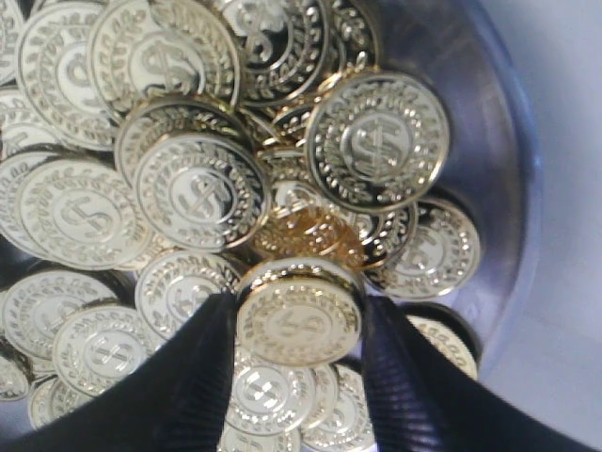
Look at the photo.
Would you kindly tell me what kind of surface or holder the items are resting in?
They are resting in a rounded, smooth, greyish container.
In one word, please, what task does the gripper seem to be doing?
Grasping
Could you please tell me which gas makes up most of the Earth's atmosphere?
Nitrogen
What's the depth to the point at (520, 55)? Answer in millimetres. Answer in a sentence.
The point at (520, 55) sits about 107 millimeters away.
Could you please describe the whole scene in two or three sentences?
A close-up view looks down on a pile of shiny gold-coloured coins, many marked with a dollar sign inside a leafy border. They lie in a rounded, greyish container with a smooth surface. Two dark gripper fingers reach in from the bottom edge, with a coin between their tips.
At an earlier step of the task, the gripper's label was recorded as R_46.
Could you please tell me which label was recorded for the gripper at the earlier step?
R_46
